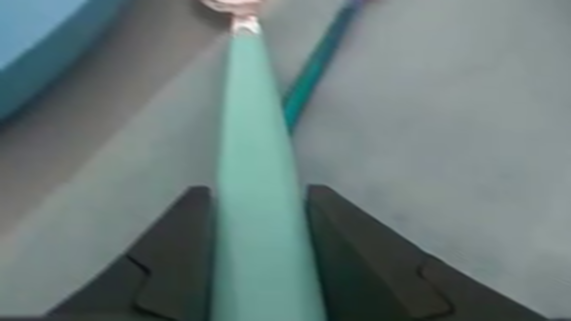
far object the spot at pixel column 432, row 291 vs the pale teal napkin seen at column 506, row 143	pale teal napkin seen at column 506, row 143
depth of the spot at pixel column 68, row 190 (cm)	14
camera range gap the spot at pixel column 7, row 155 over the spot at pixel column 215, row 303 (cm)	6
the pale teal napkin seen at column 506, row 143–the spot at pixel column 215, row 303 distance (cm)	8
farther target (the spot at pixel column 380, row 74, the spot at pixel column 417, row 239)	spot at pixel column 380, row 74
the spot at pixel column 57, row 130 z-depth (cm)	16
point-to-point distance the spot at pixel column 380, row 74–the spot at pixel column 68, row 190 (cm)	9
